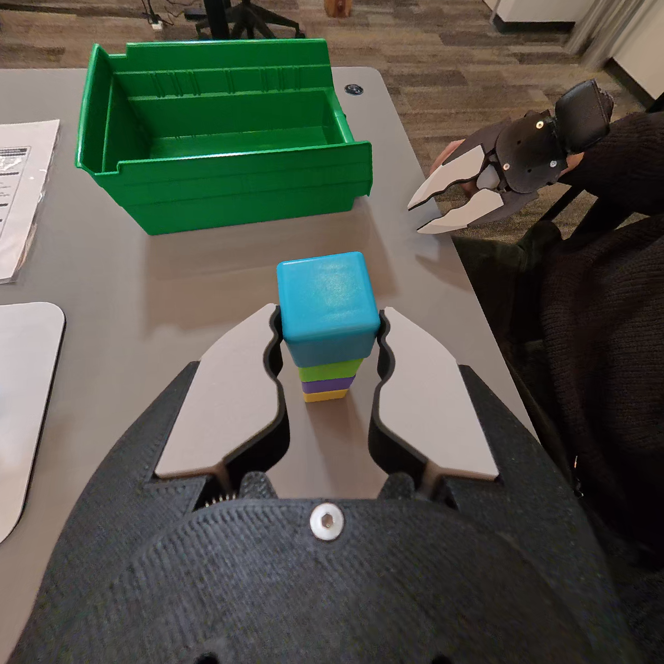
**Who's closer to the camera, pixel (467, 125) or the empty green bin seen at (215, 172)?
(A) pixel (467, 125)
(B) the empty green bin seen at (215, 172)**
B

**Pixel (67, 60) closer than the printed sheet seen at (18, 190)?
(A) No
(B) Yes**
A

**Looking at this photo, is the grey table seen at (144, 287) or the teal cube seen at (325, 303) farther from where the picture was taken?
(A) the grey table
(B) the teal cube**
A

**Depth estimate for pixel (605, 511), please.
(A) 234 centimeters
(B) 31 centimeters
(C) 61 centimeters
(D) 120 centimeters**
B

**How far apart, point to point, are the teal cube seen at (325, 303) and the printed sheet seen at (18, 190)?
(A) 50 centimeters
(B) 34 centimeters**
A

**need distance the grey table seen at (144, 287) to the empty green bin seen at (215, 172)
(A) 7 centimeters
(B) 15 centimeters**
B

